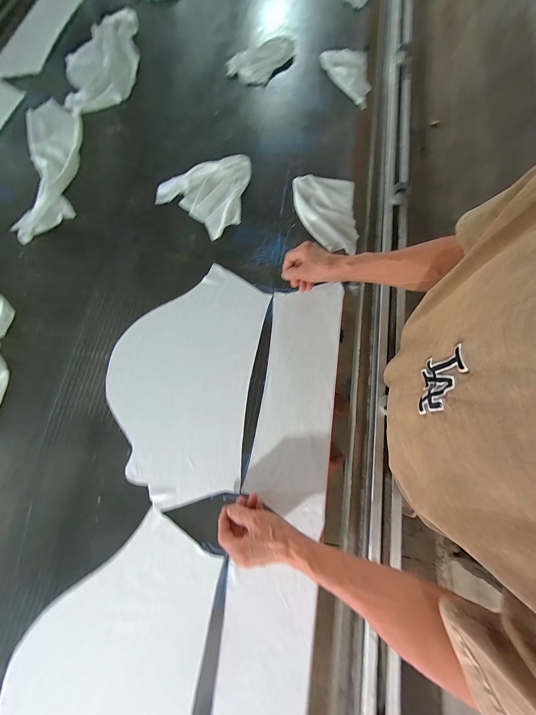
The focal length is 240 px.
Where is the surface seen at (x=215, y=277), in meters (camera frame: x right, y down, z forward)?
(-0.117, -0.176, 0.541)

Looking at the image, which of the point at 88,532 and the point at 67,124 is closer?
the point at 88,532

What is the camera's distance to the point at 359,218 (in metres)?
1.042

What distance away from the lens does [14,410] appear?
478mm

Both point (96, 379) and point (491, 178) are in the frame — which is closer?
point (96, 379)

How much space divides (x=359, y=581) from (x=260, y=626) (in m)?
0.224

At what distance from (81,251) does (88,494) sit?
19.85 inches

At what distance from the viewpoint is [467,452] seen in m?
0.212

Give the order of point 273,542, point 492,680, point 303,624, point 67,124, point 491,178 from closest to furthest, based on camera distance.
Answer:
1. point 492,680
2. point 273,542
3. point 303,624
4. point 67,124
5. point 491,178

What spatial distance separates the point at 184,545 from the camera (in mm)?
419

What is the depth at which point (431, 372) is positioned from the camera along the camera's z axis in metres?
0.282

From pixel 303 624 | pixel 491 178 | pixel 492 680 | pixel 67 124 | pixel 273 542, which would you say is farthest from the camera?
pixel 491 178

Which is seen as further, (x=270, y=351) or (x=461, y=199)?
(x=461, y=199)

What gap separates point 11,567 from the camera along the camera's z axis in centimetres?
41.9

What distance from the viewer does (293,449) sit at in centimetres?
46.0

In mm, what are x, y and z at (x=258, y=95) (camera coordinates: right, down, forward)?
(-29, -802, 748)

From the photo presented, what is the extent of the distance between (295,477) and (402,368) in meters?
0.267

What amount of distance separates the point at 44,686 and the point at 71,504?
23.9 cm

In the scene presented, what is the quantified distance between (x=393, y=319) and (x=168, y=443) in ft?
1.655

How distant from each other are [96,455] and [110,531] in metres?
0.131

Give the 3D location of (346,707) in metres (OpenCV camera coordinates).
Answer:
(0.114, 0.512, 0.358)

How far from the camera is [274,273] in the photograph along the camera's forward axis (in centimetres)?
55.1

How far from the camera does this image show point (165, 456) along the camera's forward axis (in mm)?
452
